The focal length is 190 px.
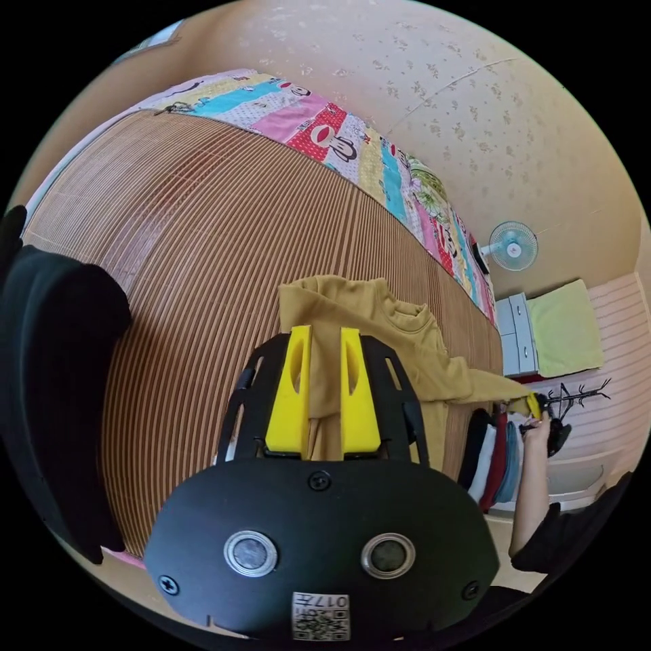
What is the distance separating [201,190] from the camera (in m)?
0.20

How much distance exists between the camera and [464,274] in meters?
0.77

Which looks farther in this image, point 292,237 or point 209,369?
point 292,237

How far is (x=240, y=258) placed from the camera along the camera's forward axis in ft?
0.75

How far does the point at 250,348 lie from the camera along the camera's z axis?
21.5 centimetres

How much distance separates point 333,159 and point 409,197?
1.341 ft

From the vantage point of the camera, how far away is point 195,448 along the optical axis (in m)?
0.16

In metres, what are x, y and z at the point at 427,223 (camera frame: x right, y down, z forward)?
(0.406, -0.442, 0.653)

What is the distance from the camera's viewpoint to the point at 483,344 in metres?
0.73

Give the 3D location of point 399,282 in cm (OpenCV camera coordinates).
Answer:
(16.1, -11.1, 41.3)

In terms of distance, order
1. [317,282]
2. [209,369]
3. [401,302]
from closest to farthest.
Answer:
[209,369] → [317,282] → [401,302]

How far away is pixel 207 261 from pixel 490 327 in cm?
125.8

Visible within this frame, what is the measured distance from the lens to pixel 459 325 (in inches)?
23.14

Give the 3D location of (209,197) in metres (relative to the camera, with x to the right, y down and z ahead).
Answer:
(-0.181, -0.201, 0.212)

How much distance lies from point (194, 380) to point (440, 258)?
0.81 meters

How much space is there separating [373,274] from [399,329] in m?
0.12

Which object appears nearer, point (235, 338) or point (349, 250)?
point (235, 338)

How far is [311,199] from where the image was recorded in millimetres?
314

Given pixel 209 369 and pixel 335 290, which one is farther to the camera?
pixel 335 290

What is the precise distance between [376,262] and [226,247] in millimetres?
289

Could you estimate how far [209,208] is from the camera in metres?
0.21

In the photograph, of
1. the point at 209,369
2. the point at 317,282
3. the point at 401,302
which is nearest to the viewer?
the point at 209,369

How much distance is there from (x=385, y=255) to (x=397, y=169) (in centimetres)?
60.2
